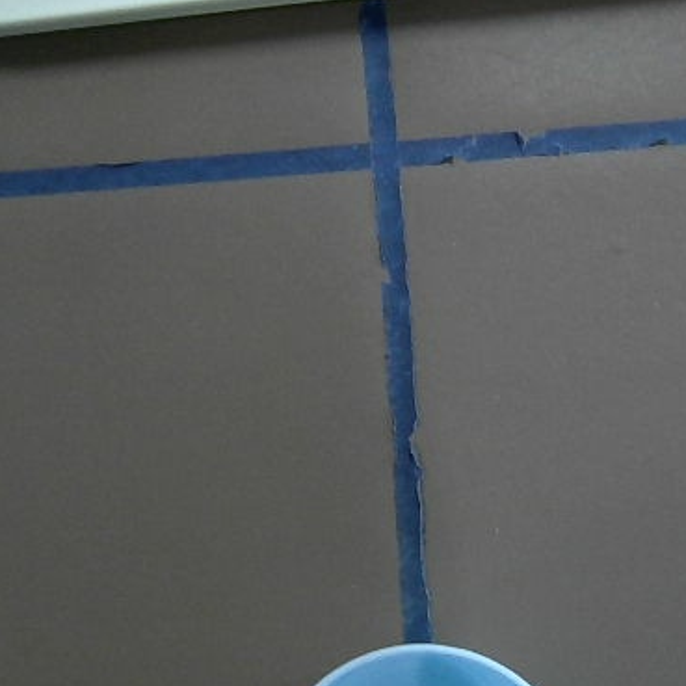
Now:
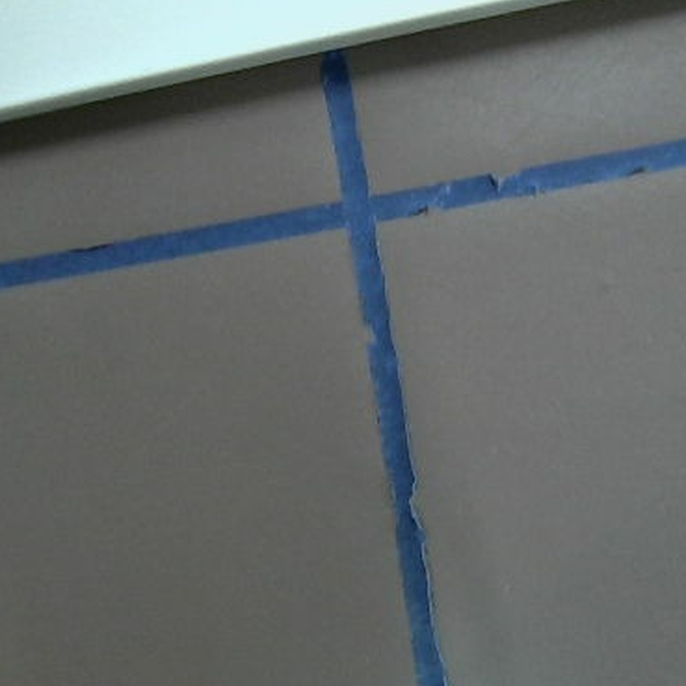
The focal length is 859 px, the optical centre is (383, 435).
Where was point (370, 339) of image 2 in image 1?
[385, 279]
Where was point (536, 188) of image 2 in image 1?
[560, 149]
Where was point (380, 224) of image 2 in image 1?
[404, 168]
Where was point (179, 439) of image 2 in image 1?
[188, 359]
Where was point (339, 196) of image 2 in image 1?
[367, 138]
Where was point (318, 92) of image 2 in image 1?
[355, 36]
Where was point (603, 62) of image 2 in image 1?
[635, 35]
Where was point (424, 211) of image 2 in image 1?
[449, 160]
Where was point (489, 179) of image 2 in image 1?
[515, 136]
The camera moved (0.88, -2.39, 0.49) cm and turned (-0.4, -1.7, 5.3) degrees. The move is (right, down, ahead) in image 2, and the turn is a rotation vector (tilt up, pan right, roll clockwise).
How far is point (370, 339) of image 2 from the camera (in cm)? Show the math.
Match in image 1: (385, 279)
Lens distortion: small
With the camera's turn undone = (385, 279) rotated by (0.4, 1.7, -5.3) degrees = (396, 272)
Parallax in y = 272 - 339 = -67 px
Pixels from centre = 272 - 435 = -163 px
Depth = (focal length * move down - pixels from centre * move ahead) / parallax = (859 * (-2.39) - (-163) * 0.49) / (-67) = (-2053.01 - (-79.87)) / (-67) = -1973.14 / (-67) = 29.4 cm
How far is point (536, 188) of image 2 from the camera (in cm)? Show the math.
Match in image 1: (560, 149)
Lens distortion: small
With the camera's turn undone = (560, 149) rotated by (0.4, 1.7, -5.3) degrees = (559, 124)
Parallax in y = 124 - 188 = -64 px
Pixels from centre = 124 - 435 = -311 px
Depth = (focal length * move down - pixels from centre * move ahead) / parallax = (859 * (-2.39) - (-311) * 0.49) / (-64) = (-2053.01 - (-152.39)) / (-64) = -1900.62 / (-64) = 29.7 cm
